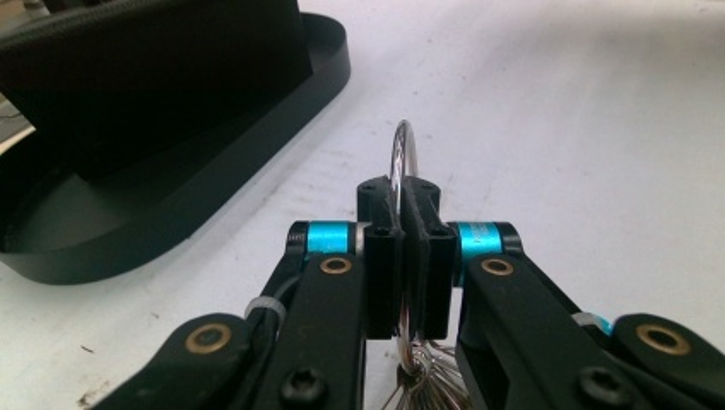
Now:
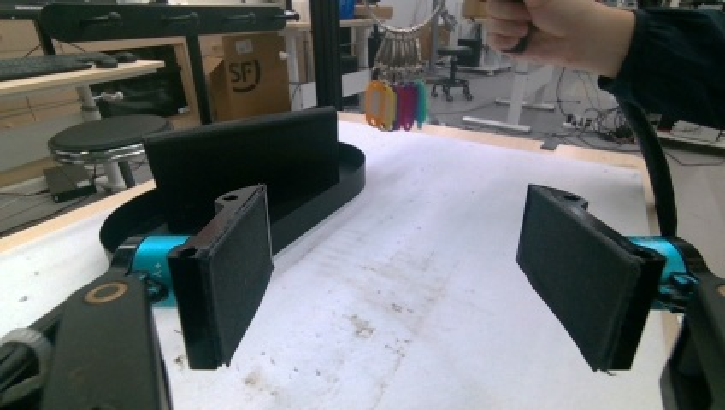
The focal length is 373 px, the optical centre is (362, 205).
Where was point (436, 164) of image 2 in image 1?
[450, 31]
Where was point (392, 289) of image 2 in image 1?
hidden
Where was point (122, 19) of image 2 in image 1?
out of view
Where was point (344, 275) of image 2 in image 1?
hidden
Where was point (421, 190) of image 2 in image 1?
[430, 74]
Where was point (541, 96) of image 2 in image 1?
out of view
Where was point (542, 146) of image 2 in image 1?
out of view
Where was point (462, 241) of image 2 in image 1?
[494, 153]
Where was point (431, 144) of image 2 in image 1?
[441, 2]
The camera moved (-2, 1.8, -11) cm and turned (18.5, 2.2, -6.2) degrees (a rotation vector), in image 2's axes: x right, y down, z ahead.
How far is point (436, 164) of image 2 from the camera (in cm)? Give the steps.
In image 1: (450, 31)
Lens distortion: small
Without the rotation = (450, 31) rotated by (-18.5, -2.2, 6.2) degrees = (439, 172)
Parallax in y = 172 - 164 = 8 px, too small to triangulate
Estimated depth ≈ 50.0 cm
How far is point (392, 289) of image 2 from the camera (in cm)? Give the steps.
In image 1: hidden, so can't triangulate
Estimated depth ≈ 28.5 cm
